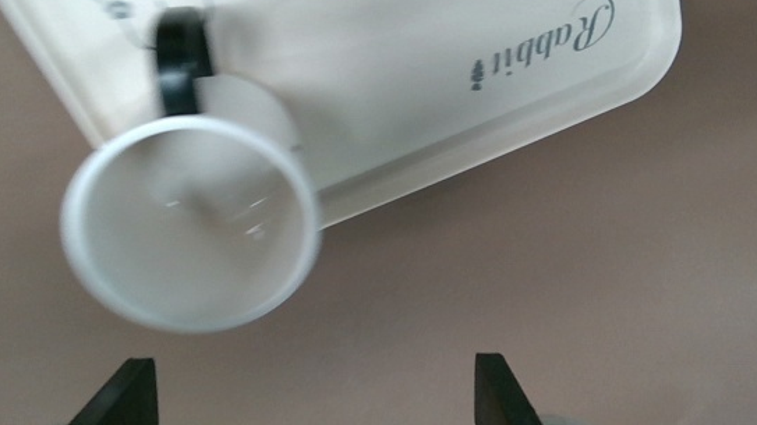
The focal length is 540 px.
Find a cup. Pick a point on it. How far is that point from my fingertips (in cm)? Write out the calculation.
Where the fingertips would meet: at (318, 367), depth ≈ 16.4 cm
Cup: at (191, 219), depth ≈ 28.3 cm
Ahead = object depth - fingertip depth = 28.3 - 16.4 = 11.9 cm
Right of the fingertips ≈ -7.4 cm
Down from the fingertips ≈ -3.3 cm
Total distance = √(ahead² + right² + down²) = √(11.9² + (-7.4)² + (-3.3)²) = 14.4 cm
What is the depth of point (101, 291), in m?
0.214
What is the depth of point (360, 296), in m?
0.339
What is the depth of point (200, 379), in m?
0.347
